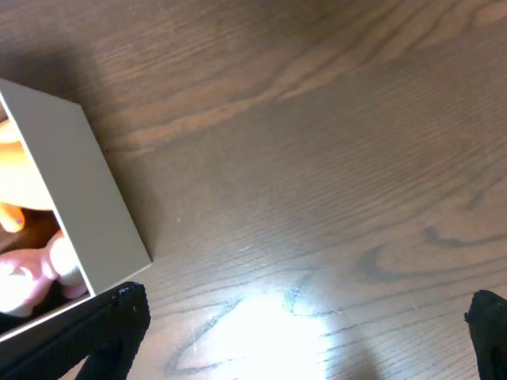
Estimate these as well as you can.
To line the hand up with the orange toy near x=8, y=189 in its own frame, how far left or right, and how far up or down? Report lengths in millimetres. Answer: left 258 and down 51
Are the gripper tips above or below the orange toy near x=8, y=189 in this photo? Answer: below
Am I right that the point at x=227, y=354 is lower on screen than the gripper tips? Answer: yes
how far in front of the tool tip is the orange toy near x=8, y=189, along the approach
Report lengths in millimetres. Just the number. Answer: 193
